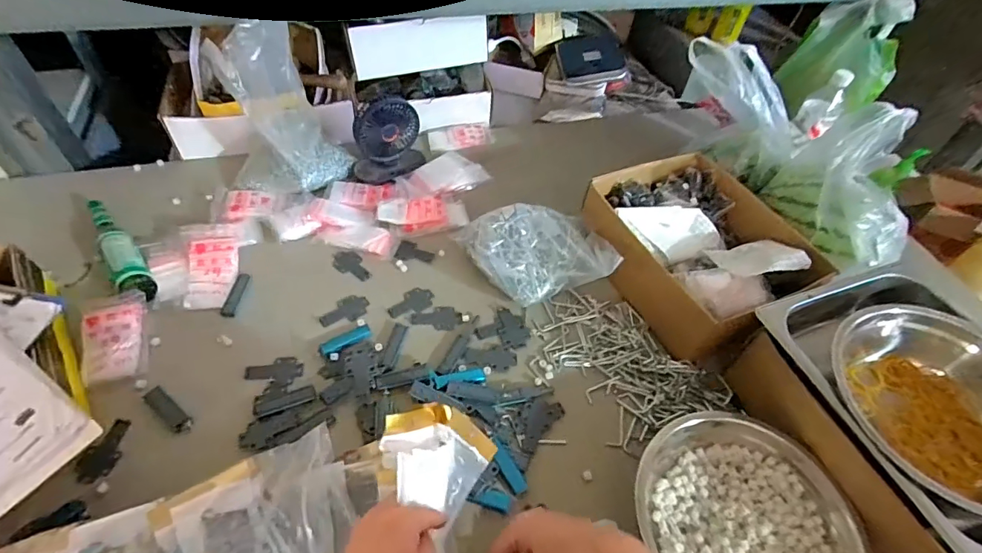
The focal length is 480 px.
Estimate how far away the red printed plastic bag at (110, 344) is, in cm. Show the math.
Edges: (115, 295), (115, 381)
Actual size ≈ 12.0 cm
Size in pixels = 381 - 295 = 86 px
Distance = focal length · actual size / size in pixels = 480 · 12.0 / 86 = 67.0 cm
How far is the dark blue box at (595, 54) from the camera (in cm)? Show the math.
Edges: (557, 64), (622, 51)
Actual size ≈ 16.1 cm
Size in pixels = √((622 - 557)² + (64 - 51)²) = 66 px
Distance = focal length · actual size / size in pixels = 480 · 16.1 / 66 = 117.1 cm
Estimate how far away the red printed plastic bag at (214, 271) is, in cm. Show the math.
Edges: (210, 223), (210, 309)
Actual size ≈ 13.8 cm
Size in pixels = 309 - 223 = 86 px
Distance = focal length · actual size / size in pixels = 480 · 13.8 / 86 = 77.0 cm
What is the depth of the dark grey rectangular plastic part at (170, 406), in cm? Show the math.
Edges: (148, 390), (187, 430)
Actual size ≈ 7.3 cm
Size in pixels = √((187 - 148)² + (430 - 390)²) = 56 px
Distance = focal length · actual size / size in pixels = 480 · 7.3 / 56 = 62.6 cm
